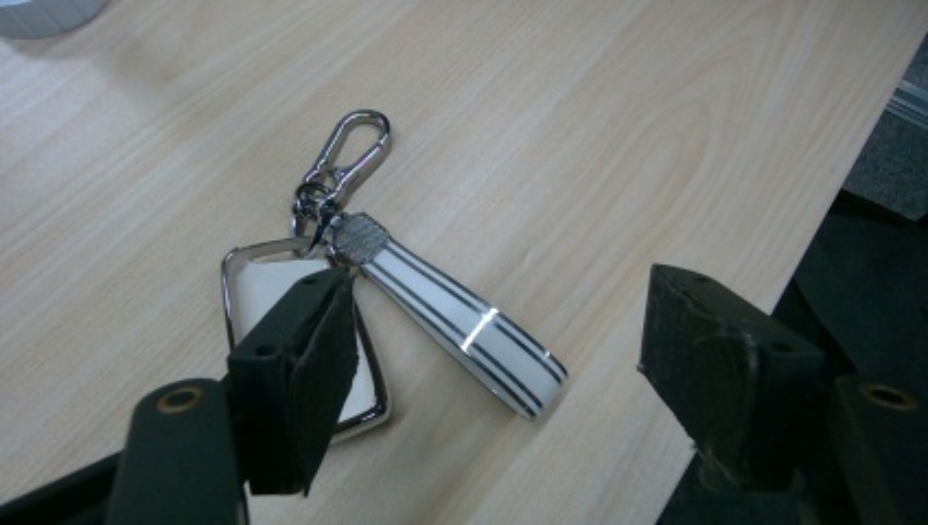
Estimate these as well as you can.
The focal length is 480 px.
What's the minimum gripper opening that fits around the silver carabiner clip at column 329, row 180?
19 mm
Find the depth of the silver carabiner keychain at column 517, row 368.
137 mm
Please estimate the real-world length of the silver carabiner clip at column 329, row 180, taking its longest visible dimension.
58 mm
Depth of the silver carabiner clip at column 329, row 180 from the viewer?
179 mm
